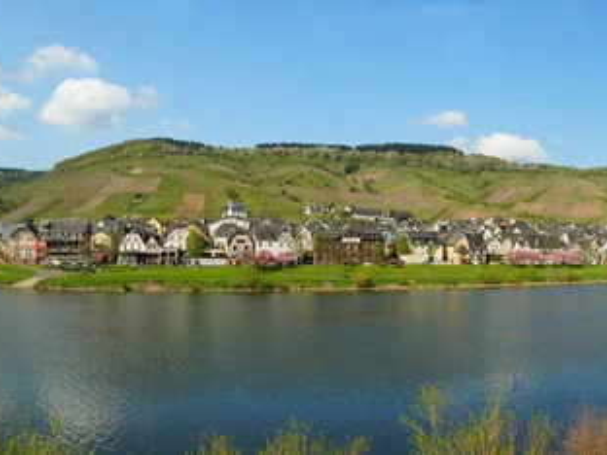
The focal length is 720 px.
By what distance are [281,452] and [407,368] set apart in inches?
811

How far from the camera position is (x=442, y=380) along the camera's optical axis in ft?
111

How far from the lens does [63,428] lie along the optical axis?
82.2ft

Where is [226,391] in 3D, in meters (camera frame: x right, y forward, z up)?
(-3.32, 30.88, -7.06)

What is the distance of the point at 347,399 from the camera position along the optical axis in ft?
99.2

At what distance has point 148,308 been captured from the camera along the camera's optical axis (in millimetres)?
57774

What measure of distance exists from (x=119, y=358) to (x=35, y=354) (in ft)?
15.3

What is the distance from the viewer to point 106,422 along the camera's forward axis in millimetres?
26090

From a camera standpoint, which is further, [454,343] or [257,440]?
[454,343]

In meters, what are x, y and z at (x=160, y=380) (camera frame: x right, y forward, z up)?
(-6.58, 32.78, -7.01)

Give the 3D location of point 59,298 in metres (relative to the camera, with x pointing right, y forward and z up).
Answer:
(-21.86, 63.20, -6.37)

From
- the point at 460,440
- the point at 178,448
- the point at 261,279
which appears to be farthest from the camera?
the point at 261,279

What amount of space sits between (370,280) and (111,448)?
54.3 meters

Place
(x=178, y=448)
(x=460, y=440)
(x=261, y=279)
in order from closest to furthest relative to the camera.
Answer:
(x=460, y=440) → (x=178, y=448) → (x=261, y=279)

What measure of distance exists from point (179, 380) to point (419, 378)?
11089mm

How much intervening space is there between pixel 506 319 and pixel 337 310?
41.9 feet

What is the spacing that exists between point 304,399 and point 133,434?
312 inches

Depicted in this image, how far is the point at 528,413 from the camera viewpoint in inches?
1136

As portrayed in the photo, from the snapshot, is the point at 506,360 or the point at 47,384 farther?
the point at 506,360

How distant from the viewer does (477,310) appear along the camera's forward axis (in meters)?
59.9

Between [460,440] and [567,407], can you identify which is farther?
[567,407]

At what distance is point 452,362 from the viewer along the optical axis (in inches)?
1492

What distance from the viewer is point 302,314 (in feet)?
183
